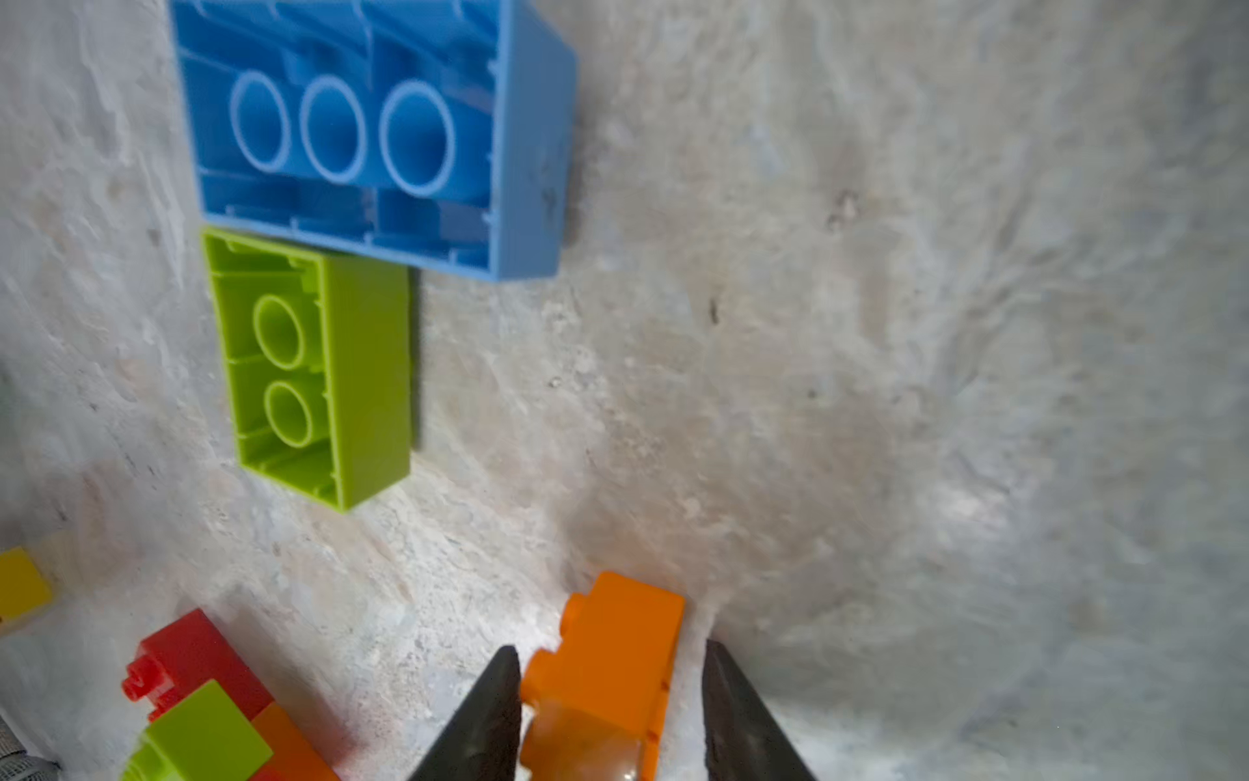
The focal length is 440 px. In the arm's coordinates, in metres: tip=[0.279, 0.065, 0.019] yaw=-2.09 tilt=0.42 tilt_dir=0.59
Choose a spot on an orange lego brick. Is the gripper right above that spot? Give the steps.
Orange lego brick: at (621, 608)
Going straight down, the gripper lands at: (608, 663)
Error right in the image ≈ 0.003 m
Error up in the image ≈ 0.013 m
Image right, in the arm's axes = (cos(yaw), sin(yaw)) = (cos(-2.09), sin(-2.09)) = (-0.496, -0.868)
Image up, in the arm's axes = (-sin(yaw), cos(yaw)) = (0.868, -0.496)
Move = error right * image right + error up * image up = 0.003 * (-0.496, -0.868) + 0.013 * (0.868, -0.496) = (0.010, -0.009) m
Target = tip + move = (0.279, 0.065) + (0.010, -0.009) = (0.289, 0.056) m
Distance to move = sqrt(0.010^2 + (-0.009)^2) = 0.013 m
Lined up (within 0.02 m)? 0.013 < 0.02, so yes
